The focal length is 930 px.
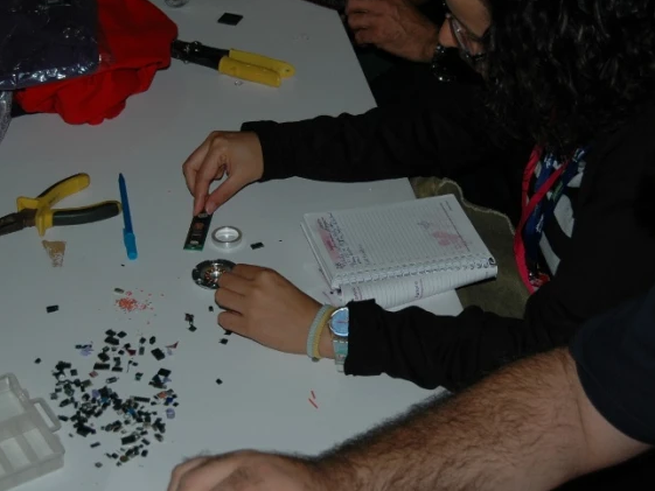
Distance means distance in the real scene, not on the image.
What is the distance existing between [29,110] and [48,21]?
0.15 metres

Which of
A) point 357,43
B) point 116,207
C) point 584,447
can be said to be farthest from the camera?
point 357,43

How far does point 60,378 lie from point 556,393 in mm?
618

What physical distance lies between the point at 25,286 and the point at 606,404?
77 centimetres

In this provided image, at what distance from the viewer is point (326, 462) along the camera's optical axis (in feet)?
3.40

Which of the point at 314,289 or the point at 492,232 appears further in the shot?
the point at 492,232

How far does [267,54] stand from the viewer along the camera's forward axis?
1.71m

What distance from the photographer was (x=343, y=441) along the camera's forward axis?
1090 millimetres

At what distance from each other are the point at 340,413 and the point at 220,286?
0.25 meters

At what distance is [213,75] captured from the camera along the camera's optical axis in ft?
5.43

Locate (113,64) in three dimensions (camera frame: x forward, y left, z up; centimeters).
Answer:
(150, 35, 29)

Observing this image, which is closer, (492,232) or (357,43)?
(492,232)

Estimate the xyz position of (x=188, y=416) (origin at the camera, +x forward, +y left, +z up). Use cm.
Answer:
(110, 17, -20)

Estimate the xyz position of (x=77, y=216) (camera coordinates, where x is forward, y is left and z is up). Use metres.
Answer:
(1.33, 0.36, 0.04)

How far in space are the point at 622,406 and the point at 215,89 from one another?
0.89 metres

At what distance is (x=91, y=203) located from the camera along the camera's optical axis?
4.51 ft

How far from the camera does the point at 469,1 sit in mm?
1321

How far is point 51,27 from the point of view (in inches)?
59.3

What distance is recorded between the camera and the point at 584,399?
3.82 ft

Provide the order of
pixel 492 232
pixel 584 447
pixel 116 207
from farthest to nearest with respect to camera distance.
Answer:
pixel 492 232, pixel 116 207, pixel 584 447

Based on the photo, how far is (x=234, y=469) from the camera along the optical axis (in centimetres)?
98

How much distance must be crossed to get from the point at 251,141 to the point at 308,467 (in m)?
0.59

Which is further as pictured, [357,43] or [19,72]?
[357,43]
